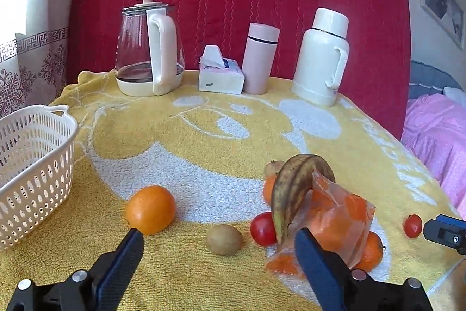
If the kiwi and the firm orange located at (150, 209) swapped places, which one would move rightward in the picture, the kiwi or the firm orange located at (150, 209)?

The firm orange

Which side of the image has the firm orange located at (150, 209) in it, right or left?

Left

